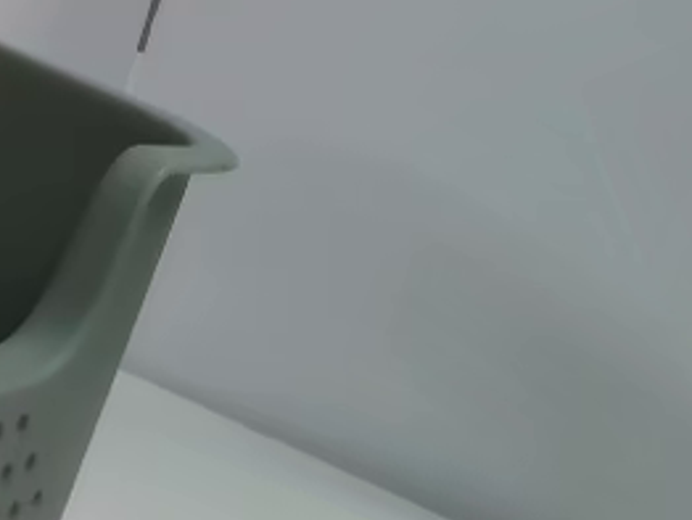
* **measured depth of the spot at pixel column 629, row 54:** 81 cm
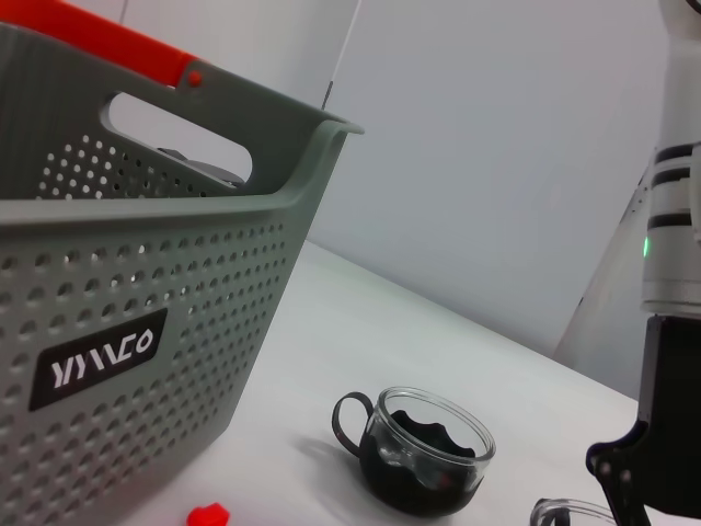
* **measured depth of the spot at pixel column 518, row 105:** 81 cm
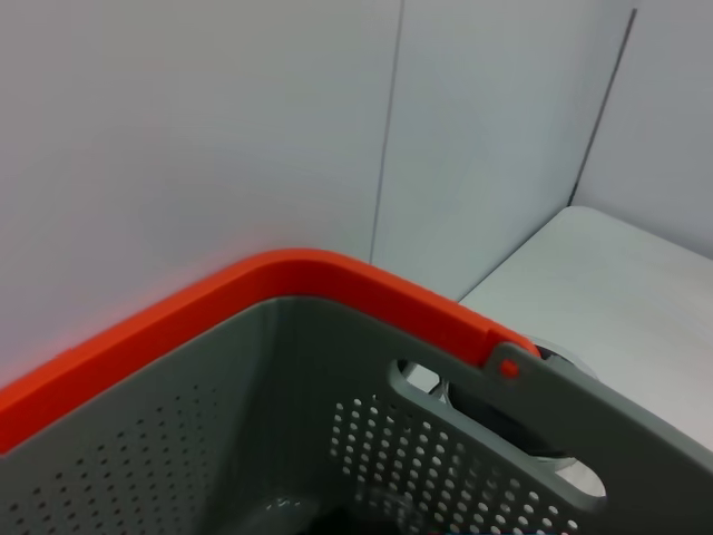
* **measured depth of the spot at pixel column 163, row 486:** 35 cm
